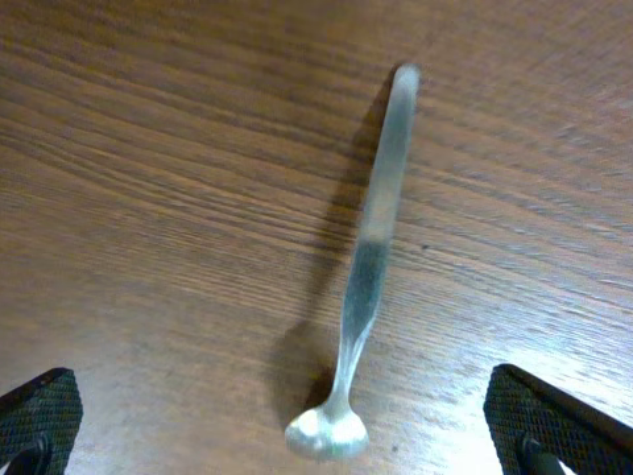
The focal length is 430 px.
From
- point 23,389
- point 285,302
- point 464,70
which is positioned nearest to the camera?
point 23,389

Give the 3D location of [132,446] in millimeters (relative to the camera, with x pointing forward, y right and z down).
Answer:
(160, -72, 81)

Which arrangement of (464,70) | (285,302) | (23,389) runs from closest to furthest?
(23,389) < (464,70) < (285,302)

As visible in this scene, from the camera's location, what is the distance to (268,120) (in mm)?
123

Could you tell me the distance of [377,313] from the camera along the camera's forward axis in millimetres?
139

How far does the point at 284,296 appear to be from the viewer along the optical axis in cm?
14.0

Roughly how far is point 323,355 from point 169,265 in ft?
0.20

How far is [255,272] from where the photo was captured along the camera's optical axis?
137 mm

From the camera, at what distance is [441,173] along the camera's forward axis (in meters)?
0.13

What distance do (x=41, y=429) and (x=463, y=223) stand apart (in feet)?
0.39

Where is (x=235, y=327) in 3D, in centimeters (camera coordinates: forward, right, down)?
(14.4, -2.8, 3.1)

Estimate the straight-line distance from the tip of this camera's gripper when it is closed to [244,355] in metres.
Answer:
0.06

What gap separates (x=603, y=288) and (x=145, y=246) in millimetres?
145

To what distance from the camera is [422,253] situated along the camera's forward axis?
13.5 centimetres

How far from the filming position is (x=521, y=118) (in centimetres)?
12.3

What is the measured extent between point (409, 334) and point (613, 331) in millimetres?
65

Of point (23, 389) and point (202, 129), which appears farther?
point (202, 129)

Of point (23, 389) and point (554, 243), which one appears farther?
point (554, 243)

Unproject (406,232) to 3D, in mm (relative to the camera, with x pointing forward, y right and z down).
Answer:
(133, 27, -1)

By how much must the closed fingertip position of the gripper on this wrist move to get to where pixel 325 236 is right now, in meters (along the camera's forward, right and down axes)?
(0.039, 0.010, -0.034)

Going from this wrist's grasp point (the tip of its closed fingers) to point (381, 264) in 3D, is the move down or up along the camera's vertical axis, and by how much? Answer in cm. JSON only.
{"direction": "up", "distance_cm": 2.6}

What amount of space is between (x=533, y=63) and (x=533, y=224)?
0.149ft

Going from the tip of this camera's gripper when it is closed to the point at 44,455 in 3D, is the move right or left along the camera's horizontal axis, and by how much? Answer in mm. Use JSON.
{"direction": "left", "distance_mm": 45}

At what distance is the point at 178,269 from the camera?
0.450ft

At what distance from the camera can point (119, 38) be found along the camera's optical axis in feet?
0.39

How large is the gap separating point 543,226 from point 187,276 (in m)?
0.11

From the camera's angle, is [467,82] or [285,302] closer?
[467,82]
